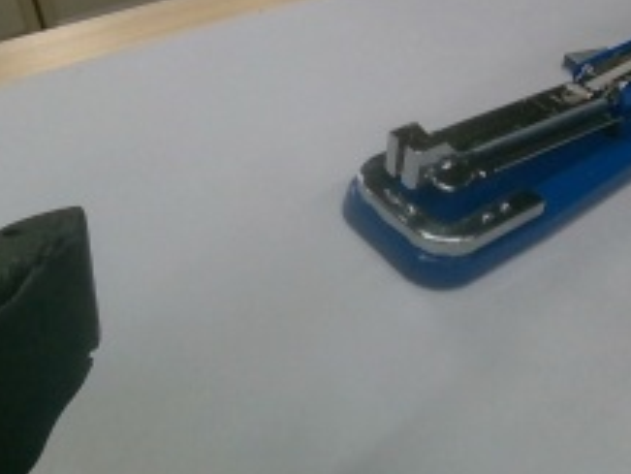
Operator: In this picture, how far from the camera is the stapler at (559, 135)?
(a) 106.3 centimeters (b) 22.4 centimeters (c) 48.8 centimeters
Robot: b
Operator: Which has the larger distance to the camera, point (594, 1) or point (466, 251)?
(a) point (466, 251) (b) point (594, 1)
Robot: b
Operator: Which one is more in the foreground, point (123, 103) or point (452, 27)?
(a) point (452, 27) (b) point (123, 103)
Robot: b
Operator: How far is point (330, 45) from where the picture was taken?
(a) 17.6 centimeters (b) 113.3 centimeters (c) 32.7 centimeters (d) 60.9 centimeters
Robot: c
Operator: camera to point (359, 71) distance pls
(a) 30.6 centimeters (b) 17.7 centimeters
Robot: a
